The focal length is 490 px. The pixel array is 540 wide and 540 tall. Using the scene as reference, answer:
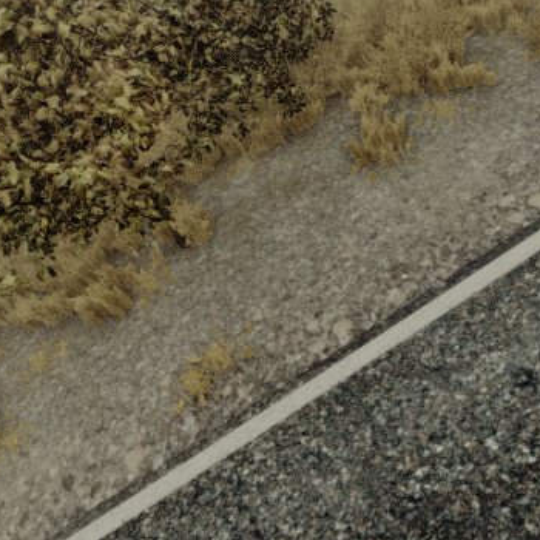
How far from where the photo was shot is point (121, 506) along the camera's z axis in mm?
3733

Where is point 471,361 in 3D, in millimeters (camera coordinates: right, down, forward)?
(1370, 625, 3184)

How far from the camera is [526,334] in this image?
3.13 m

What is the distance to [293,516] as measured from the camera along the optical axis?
3.07 metres

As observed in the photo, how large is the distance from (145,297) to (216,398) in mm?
1647

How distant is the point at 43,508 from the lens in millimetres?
4208

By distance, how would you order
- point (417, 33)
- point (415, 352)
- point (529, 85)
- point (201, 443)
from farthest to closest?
point (417, 33)
point (529, 85)
point (201, 443)
point (415, 352)

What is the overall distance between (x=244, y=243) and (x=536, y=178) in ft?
9.42

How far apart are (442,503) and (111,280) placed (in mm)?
3912

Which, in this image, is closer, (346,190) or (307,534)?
(307,534)

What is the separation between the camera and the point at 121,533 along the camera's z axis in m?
3.58

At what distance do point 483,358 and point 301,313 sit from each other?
5.40 ft

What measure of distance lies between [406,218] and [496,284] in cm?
123

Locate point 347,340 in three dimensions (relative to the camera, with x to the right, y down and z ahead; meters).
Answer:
(0.64, 0.57, 3.91)

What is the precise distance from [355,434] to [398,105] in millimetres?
3946

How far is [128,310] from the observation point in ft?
17.6

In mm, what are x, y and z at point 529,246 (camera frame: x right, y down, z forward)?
(1994, -178, 3569)

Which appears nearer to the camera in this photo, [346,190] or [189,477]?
[189,477]

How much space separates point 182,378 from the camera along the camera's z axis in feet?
13.9

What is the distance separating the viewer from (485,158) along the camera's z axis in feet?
14.9

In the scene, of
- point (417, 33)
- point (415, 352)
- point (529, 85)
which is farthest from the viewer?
point (417, 33)

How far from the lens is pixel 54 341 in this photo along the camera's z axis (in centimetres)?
556

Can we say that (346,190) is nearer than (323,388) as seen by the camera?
No
